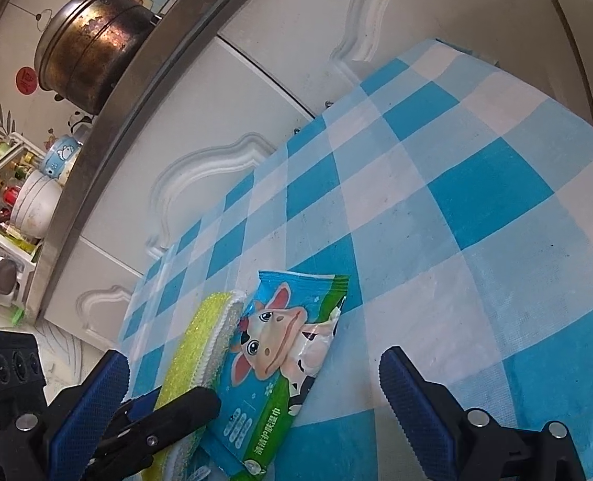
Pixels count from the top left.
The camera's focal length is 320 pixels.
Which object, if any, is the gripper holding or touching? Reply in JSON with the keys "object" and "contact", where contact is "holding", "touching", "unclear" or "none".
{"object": "yellow-green sponge", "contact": "unclear"}
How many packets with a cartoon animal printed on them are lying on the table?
Just one
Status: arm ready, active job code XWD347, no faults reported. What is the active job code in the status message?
The active job code is XWD347.
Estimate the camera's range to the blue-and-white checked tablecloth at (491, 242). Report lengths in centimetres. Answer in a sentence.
Along the camera's viewing axis, the blue-and-white checked tablecloth at (491, 242) is 12.6 cm out.
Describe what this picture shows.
A black gripper is over a blue-and-white checked tablecloth, close to a yellow-green sponge and a small packet with a cartoon cow on it, with white cabinets and kitchenware in the background.
